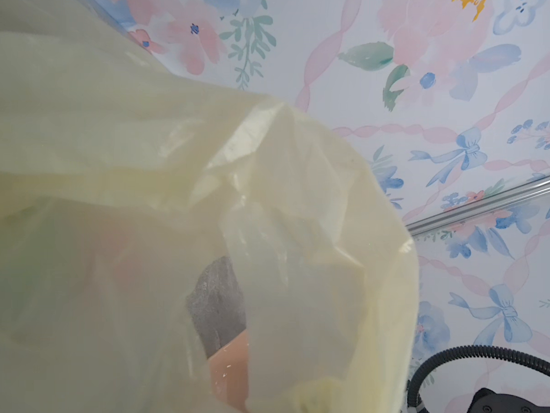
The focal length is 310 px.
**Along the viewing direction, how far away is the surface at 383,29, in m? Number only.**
0.462

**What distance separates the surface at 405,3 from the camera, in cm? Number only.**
43.3

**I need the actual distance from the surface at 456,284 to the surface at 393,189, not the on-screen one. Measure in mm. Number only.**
329

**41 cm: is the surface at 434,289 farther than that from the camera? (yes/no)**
Yes.

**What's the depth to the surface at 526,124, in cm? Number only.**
61.0

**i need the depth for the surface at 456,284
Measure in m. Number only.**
0.797

